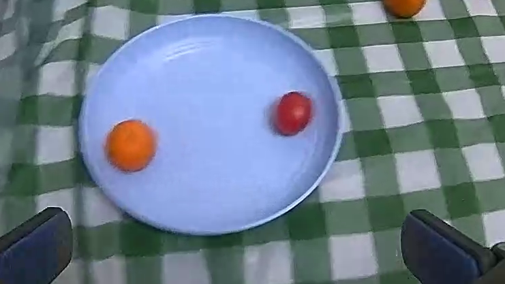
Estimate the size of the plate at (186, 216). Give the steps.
Physical size ~ 19.6 cm
Opposite edges: (78, 124), (341, 124)
Size in the image = 341 - 78 = 263 px
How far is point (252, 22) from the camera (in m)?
0.427
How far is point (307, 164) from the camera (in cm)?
36.1
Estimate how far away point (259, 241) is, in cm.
33.5
